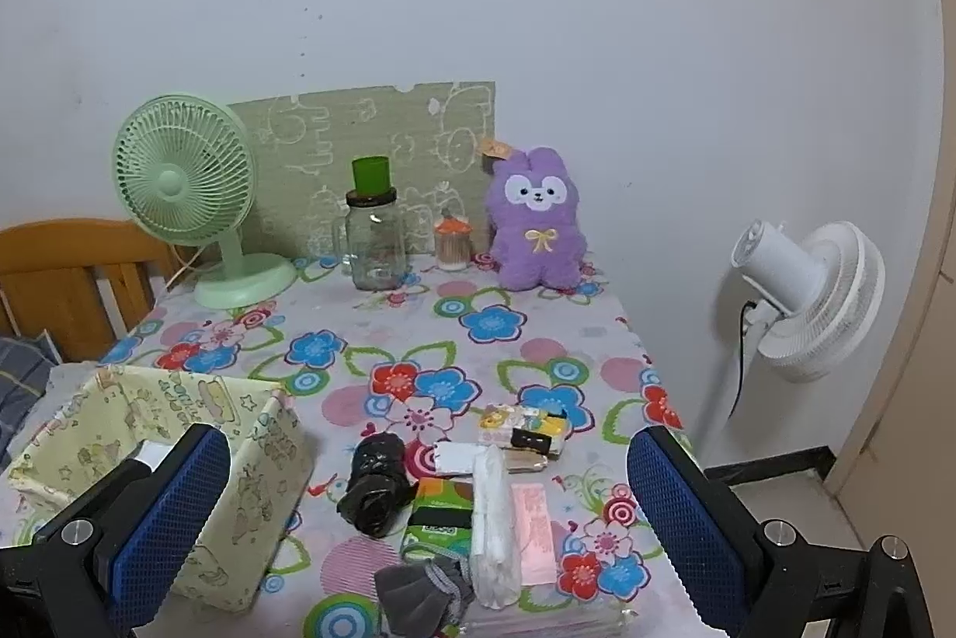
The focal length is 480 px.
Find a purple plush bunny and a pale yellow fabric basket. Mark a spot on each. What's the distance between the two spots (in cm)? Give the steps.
Purple plush bunny: pixel (533, 196), depth ≈ 66.9 cm
Pale yellow fabric basket: pixel (123, 406), depth ≈ 38.0 cm
Offset across the image ≈ 50.6 cm
Depth offset = 66.9 - 38.0 = 28.9 cm
Distance = √(offset across the image² + depth offset²) = √(50.6² + 28.9²) = 58.3 cm
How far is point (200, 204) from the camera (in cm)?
57.1
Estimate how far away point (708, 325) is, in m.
0.849
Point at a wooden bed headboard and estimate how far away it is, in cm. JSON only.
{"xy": [36, 270], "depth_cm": 85.7}
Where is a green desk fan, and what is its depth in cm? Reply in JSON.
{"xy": [183, 165], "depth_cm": 53.8}
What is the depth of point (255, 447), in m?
0.298
